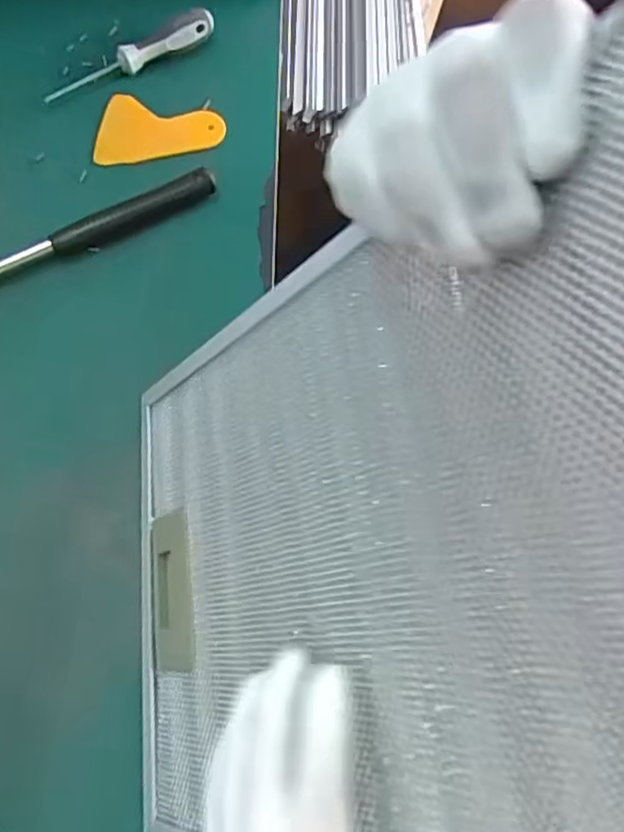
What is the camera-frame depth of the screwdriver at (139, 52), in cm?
55.2
